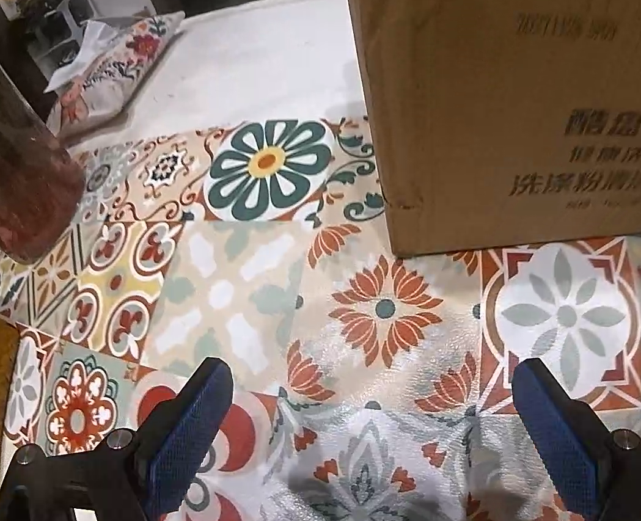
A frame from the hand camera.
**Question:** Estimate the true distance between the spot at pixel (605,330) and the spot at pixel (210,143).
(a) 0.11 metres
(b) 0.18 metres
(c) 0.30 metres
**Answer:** (c)

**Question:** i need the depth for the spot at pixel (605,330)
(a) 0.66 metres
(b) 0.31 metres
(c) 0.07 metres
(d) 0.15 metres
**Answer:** (d)

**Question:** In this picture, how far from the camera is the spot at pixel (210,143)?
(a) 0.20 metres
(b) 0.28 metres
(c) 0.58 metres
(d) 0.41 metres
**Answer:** (b)

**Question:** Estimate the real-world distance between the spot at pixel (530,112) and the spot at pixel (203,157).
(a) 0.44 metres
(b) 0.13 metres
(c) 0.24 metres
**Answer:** (c)

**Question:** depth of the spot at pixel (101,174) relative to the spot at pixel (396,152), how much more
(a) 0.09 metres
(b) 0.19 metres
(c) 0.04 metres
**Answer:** (b)

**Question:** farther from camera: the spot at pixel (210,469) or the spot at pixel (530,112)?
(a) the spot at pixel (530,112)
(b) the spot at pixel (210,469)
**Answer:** (b)

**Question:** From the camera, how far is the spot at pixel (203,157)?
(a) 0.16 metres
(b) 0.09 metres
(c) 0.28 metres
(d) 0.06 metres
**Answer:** (c)

